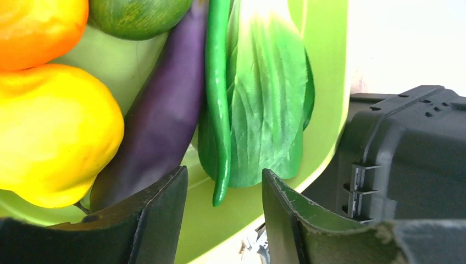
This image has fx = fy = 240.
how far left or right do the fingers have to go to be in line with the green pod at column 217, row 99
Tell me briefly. For the green pod at column 217, row 99: 6 millimeters left.
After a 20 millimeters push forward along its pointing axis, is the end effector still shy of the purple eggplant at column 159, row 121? Yep.
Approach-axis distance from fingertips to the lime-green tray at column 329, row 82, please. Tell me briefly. Close to 102 millimeters.
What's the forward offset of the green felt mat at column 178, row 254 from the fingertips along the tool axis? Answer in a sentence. I can't spot any green felt mat.
